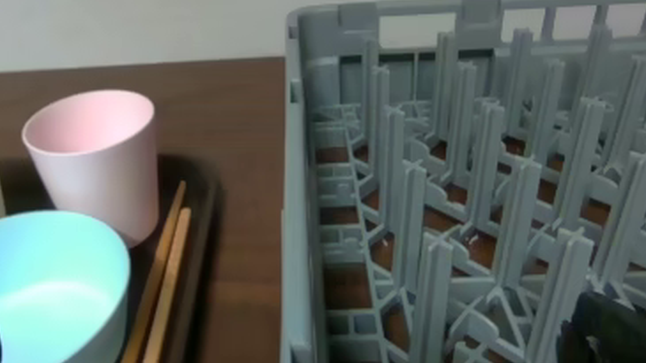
From the wrist camera's view, which side of the pink cup faces away from the gripper: right or left?
Answer: left
To get the pink cup out of the picture by the longest sideways route, do I slide it left or right?
Answer: right
